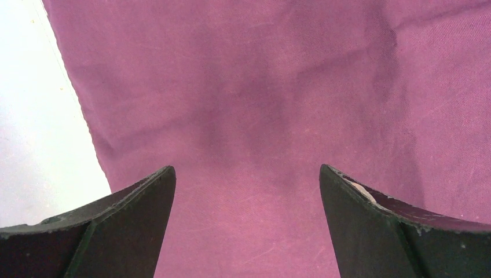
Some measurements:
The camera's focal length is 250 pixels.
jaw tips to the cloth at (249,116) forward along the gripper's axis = 7 cm
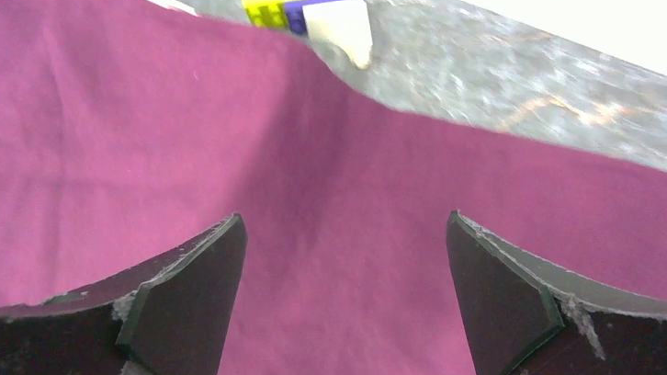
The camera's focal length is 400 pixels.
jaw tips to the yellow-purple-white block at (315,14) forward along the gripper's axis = 21 cm
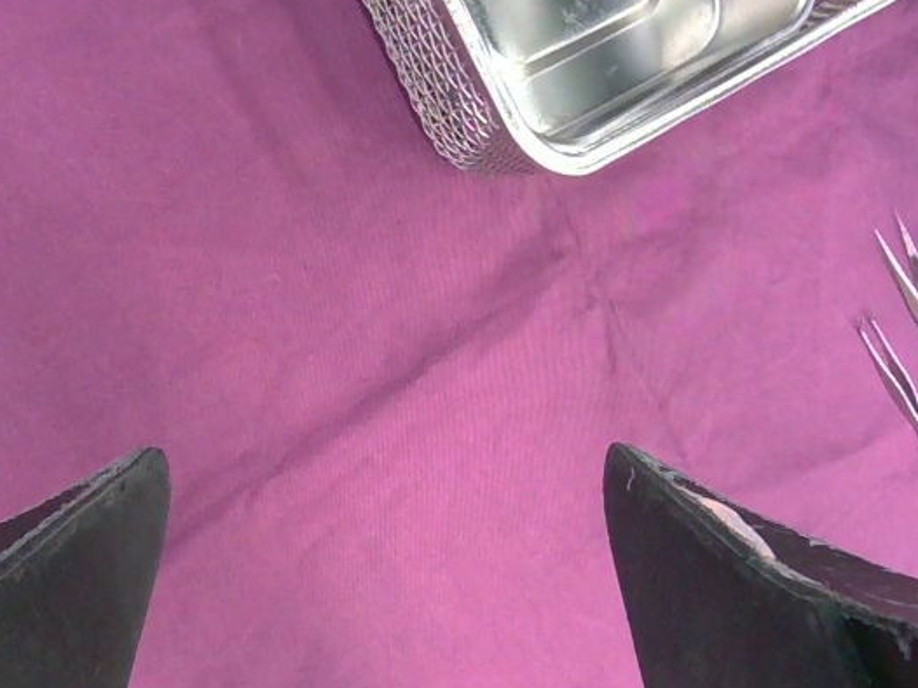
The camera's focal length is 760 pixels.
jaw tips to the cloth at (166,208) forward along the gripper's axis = 13 cm
